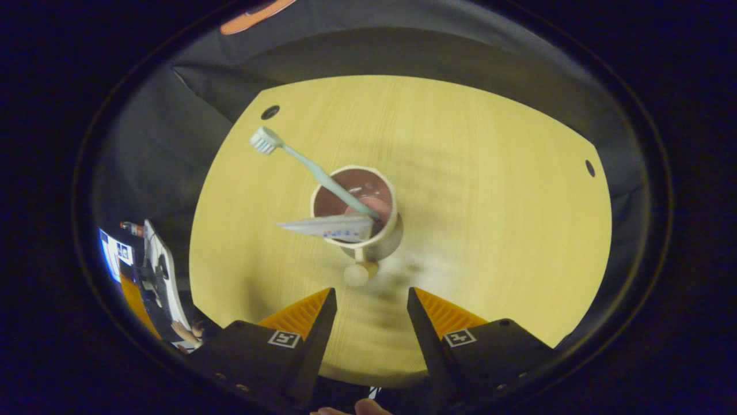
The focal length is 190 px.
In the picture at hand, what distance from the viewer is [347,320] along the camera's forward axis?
0.23 meters

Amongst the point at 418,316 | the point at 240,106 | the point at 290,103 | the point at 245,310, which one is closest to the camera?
the point at 418,316

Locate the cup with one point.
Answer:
(376, 240)

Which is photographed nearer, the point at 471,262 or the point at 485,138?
the point at 471,262

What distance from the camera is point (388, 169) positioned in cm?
28.0

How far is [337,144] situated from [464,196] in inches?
9.29

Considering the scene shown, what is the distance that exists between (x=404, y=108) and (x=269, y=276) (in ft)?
1.43

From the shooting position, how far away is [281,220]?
0.28 m

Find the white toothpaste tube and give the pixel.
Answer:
(326, 226)

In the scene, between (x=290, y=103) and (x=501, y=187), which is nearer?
(x=501, y=187)

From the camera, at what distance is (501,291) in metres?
0.21

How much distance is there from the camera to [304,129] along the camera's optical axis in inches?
12.75

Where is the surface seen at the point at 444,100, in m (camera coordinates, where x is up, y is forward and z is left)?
(0.271, 0.303, -0.162)

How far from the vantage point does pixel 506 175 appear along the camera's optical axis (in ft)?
0.82

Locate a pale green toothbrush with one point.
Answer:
(326, 180)

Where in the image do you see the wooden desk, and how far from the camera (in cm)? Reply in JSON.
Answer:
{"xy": [489, 230], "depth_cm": 23.7}

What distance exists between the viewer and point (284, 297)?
0.830 feet

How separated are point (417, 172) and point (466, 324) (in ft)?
0.80

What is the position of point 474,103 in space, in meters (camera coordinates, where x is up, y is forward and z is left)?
(0.276, 0.294, -0.234)

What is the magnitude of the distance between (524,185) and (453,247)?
0.19 m

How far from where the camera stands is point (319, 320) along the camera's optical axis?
9.3 cm
